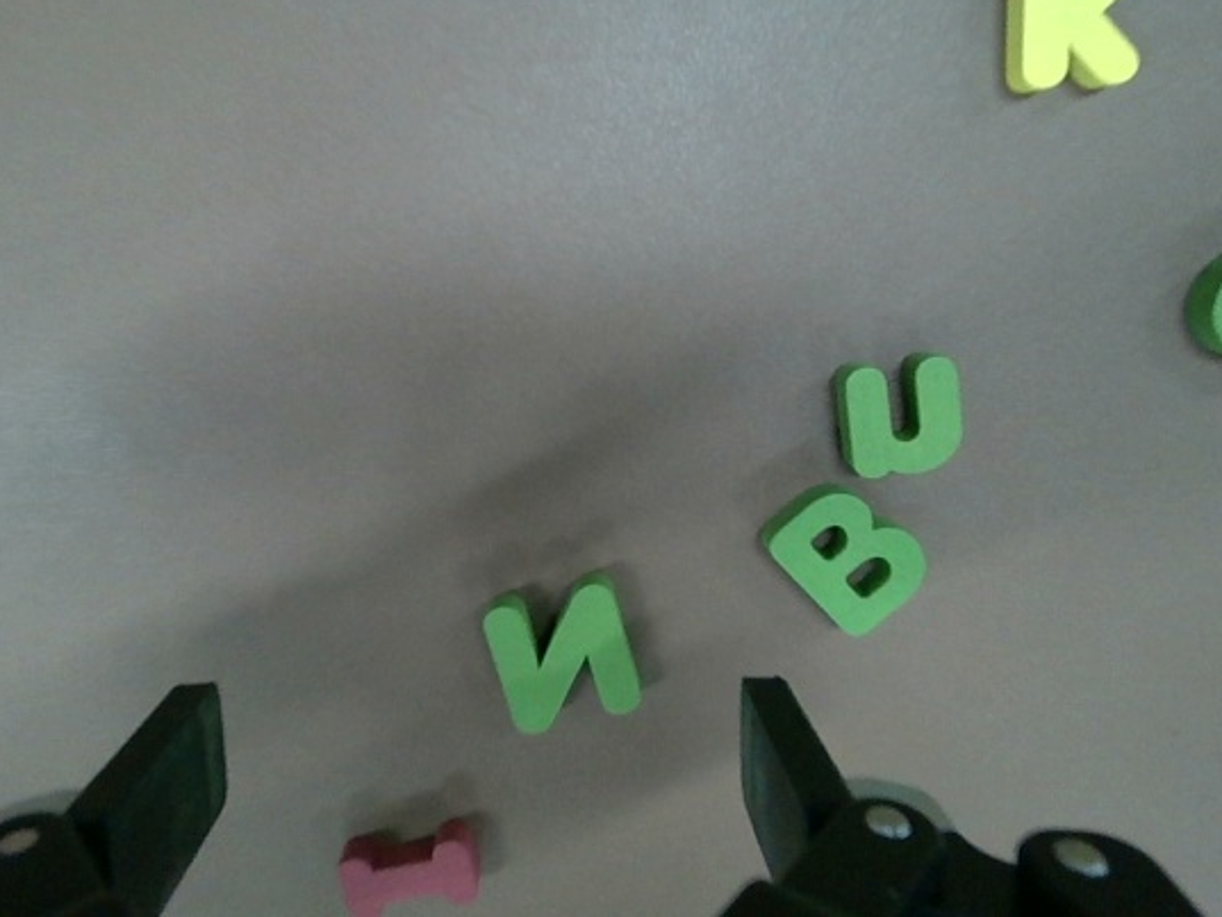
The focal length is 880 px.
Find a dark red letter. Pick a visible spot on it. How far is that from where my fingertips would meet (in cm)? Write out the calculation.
Where the fingertips would meet: pixel (483, 695), depth: about 16.4 cm
Dark red letter: pixel (413, 863), depth: about 20.4 cm
Ahead = object depth - fingertip depth = 20.4 - 16.4 = 4.0 cm
Right of the fingertips: about -1.9 cm
Down from the fingertips: about 5.5 cm
Straight-line distance = sqrt(ahead^2 + right^2 + down^2) = sqrt(4.0^2 + (-1.9)^2 + 5.5^2) = 7.1 cm
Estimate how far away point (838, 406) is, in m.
0.188
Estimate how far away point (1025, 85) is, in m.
0.171
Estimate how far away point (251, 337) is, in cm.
19.1
